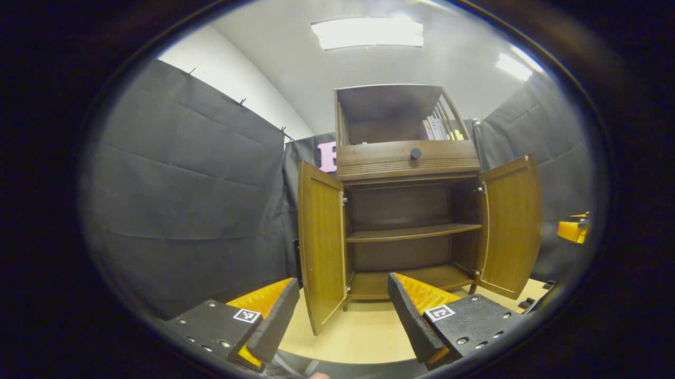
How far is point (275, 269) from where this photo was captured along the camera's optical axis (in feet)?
4.363

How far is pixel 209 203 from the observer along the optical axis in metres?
0.898

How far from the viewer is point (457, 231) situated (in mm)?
509

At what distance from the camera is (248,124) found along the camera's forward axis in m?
1.343

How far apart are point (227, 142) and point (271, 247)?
110.6 cm

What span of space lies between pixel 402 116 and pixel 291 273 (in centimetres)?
186.1

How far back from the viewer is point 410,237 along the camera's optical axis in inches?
21.58

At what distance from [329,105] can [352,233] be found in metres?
2.881

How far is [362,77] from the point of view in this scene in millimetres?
2057

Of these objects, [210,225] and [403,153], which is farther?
[210,225]

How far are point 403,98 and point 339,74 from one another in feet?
6.199

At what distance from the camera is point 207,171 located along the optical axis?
90.8 centimetres

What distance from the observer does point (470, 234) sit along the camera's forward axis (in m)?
0.574

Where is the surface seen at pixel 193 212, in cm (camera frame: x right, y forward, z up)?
(-89.2, 76.4, -14.7)

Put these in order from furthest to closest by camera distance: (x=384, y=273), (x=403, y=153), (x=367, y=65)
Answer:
(x=367, y=65)
(x=384, y=273)
(x=403, y=153)

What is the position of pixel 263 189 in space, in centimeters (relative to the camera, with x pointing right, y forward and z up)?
(-68.4, 147.4, 2.0)

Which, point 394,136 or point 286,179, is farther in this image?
point 286,179

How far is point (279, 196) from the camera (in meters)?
1.678

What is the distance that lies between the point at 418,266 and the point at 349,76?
2829 millimetres

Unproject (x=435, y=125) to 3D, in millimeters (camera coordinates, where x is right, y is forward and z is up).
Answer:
(557, 769, 424)

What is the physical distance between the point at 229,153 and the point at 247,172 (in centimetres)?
25.5

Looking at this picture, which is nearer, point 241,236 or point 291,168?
point 241,236

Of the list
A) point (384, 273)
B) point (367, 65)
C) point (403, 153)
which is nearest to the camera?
point (403, 153)
